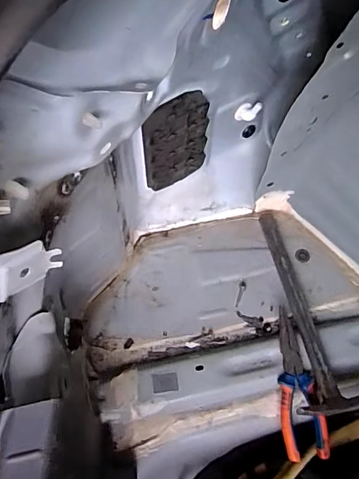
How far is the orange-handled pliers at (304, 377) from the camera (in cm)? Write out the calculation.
Edge pixels: (279, 308), (300, 459)
Physical size across the view ≈ 20.9 cm
Size in pixels = √((300 - 279)² + (459 - 308)²) = 152 px
Focal length ≈ 420 px
Distance = focal length × physical size / size in pixels = 420 × 20.9 / 152 = 57.8 cm
